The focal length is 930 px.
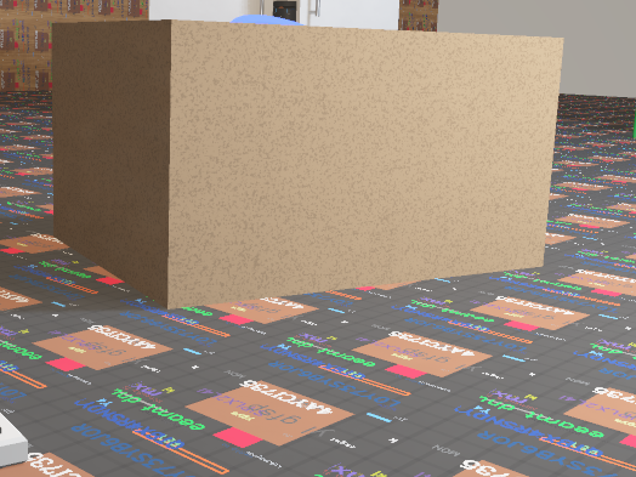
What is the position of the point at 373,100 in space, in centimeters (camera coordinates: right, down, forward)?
(4.6, -11.6, 78.7)

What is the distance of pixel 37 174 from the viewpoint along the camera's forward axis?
142.1cm

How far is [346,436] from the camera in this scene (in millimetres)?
500

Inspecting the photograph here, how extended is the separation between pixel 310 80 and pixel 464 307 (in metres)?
0.22

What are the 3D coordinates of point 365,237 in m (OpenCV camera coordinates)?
(0.041, -0.001, 0.810)

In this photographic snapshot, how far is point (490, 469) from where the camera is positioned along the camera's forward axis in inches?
18.52

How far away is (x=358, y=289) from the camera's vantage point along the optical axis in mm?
810

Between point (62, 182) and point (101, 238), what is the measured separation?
0.396 feet

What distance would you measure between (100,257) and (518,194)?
1.304 feet

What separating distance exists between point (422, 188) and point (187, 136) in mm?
235

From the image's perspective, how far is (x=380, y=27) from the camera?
234.3 centimetres

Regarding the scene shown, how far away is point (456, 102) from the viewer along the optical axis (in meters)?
0.84

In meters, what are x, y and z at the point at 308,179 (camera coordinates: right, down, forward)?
(-0.008, -0.049, 0.768)

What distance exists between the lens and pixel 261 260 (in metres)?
0.76

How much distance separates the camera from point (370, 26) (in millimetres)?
2323

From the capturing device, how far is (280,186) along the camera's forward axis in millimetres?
754
